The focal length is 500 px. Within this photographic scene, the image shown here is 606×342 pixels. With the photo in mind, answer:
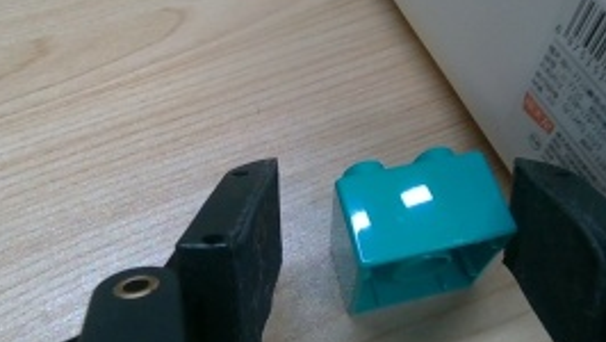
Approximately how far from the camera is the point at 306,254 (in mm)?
122

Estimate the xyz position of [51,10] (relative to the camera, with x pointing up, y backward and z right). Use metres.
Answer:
(0.052, -0.166, -0.080)

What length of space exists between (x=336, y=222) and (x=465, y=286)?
37 millimetres

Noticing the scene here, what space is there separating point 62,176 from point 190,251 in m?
0.079

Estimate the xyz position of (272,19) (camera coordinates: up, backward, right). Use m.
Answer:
(0.050, -0.164, -0.010)

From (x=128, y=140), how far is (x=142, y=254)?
3.4cm

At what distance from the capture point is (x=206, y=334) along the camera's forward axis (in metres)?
0.073

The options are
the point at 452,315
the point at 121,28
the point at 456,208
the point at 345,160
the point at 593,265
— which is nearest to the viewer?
the point at 593,265

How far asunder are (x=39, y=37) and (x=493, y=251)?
0.148 m

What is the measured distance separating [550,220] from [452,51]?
0.215ft

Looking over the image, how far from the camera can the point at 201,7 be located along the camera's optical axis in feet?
0.546

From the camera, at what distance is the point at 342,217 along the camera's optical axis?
0.313 feet

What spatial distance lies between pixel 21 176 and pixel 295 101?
0.075 metres

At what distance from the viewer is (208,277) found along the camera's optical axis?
71mm

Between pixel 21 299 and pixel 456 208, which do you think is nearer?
pixel 456 208

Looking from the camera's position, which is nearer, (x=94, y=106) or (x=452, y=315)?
(x=452, y=315)

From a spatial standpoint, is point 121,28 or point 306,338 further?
point 121,28

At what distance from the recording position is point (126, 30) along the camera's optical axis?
161 millimetres

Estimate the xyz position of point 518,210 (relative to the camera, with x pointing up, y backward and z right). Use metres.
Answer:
(-0.007, -0.084, 0.038)

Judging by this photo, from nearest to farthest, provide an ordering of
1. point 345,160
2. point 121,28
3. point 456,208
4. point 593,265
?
point 593,265 < point 456,208 < point 345,160 < point 121,28

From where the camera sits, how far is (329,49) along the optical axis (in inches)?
6.19

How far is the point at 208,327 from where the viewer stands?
0.073 m

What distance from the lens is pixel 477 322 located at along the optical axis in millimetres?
112
